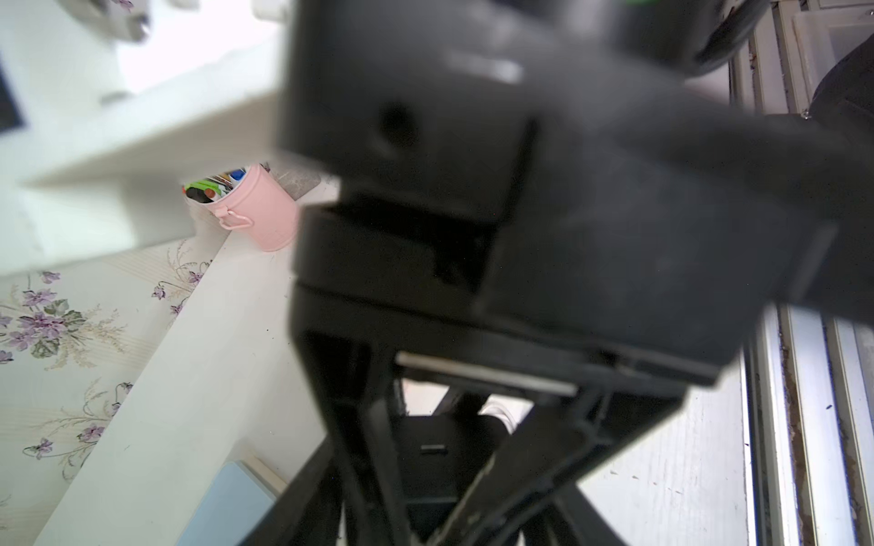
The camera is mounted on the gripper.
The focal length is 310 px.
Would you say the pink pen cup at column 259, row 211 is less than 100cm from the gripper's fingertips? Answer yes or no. yes
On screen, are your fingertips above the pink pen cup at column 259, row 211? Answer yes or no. no
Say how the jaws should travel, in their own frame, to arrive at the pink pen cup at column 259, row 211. 24.2cm left / 3.9cm down / 35.8cm forward
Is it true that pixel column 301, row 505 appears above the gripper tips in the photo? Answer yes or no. no
